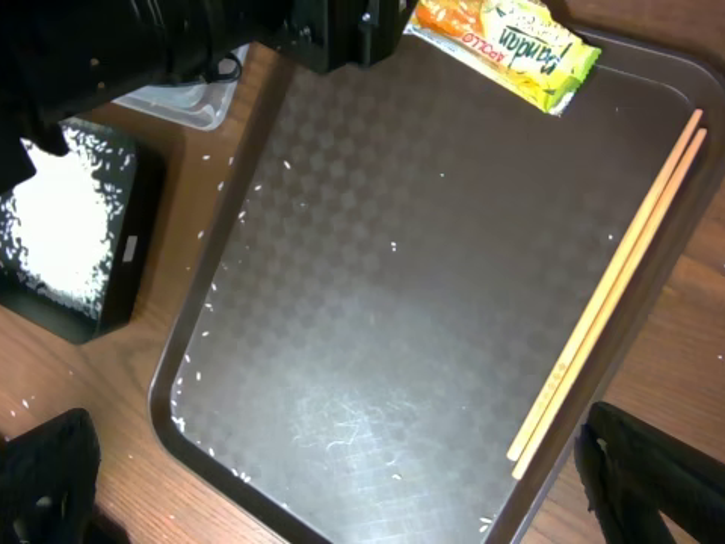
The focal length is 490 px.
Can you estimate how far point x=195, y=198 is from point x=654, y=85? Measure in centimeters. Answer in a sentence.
A string stretched from point x=654, y=85 to point x=195, y=198 would measure 33.9 centimeters.
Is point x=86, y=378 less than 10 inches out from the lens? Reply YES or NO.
NO
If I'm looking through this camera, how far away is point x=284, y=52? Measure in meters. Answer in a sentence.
The z-distance from the camera to point x=284, y=52 is 0.217 meters.
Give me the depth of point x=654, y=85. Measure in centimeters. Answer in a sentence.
The distance between the lens and point x=654, y=85 is 30.5 centimeters.
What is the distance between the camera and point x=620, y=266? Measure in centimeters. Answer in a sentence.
Measured from the camera, point x=620, y=266 is 31.2 centimeters away.
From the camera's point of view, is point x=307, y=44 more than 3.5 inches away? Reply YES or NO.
YES
